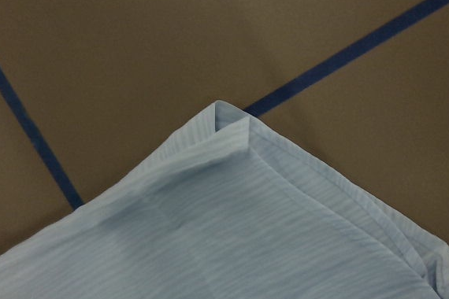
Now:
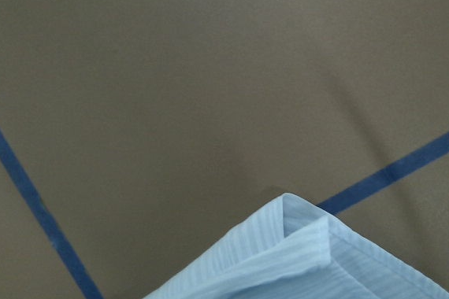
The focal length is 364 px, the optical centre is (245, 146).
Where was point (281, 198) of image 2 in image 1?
[214, 104]
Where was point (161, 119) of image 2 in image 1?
[119, 43]
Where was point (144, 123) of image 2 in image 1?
[106, 47]
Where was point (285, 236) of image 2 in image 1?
[216, 131]
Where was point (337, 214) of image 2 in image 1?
[259, 116]
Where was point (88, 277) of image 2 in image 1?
[62, 172]
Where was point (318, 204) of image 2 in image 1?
[244, 108]
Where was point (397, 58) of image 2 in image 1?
out of view
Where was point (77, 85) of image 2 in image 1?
[53, 16]
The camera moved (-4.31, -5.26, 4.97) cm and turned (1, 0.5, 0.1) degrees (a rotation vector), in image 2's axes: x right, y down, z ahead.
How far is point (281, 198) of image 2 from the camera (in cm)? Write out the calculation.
Same point in image 1: (214, 104)
Lens distortion: small
Corrected for the turn = (214, 104) rotated by (-1, -0.5, -0.1) degrees = (211, 110)
Shift in y = 110 - 198 = -88 px
Pixels from centre = 110 - 146 = -36 px
Depth = (focal length · move down - pixels from centre · move ahead) / shift = (364 · (-5.26) - (-36) · 4.97) / (-88) = (-1914.64 - (-178.92)) / (-88) = -1735.72 / (-88) = 19.7 cm
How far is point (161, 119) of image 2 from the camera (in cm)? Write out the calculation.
Same point in image 1: (119, 43)
Lens distortion: small
Corrected for the turn = (119, 43) rotated by (-1, -0.5, -0.1) degrees = (116, 50)
Shift in y = 50 - 119 = -69 px
Pixels from centre = 50 - 146 = -96 px
Depth = (focal length · move down - pixels from centre · move ahead) / shift = (364 · (-5.26) - (-96) · 4.97) / (-69) = (-1914.64 - (-477.12)) / (-69) = -1437.52 / (-69) = 20.8 cm
